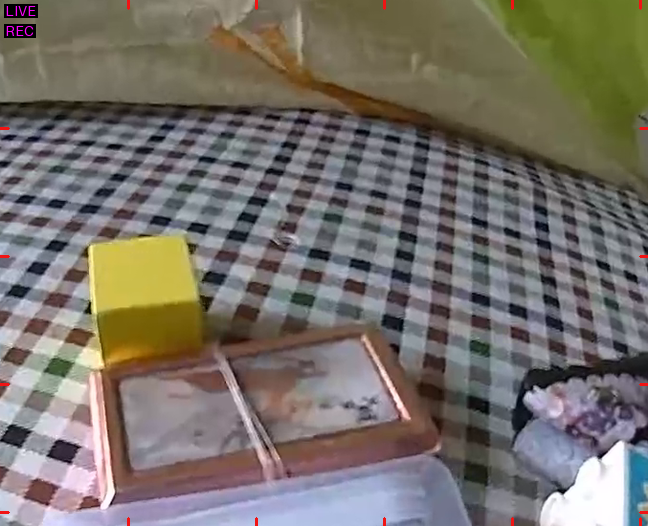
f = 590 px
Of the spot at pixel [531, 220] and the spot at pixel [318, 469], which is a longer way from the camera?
The spot at pixel [531, 220].
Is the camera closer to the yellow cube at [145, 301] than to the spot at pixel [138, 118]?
Yes.
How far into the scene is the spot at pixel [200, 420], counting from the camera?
0.117 meters.
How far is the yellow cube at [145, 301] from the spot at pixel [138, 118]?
0.164 meters.
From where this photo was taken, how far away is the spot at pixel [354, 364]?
0.135 meters.
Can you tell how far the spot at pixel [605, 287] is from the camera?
0.218 meters.
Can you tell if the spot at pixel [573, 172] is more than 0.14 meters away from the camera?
Yes.
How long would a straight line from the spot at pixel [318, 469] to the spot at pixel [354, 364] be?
0.031 meters.
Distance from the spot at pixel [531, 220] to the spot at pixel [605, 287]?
0.042 meters.
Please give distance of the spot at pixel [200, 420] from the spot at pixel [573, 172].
0.243 meters.
